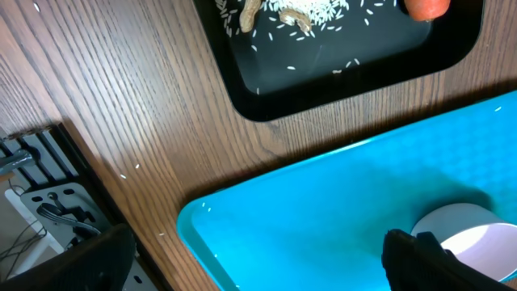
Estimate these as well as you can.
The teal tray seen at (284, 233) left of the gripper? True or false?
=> false
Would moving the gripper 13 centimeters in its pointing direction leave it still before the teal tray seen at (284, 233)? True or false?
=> true
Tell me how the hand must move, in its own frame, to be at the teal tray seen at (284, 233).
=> right: 3.2 centimeters; down: 17.2 centimeters; forward: 17.8 centimeters
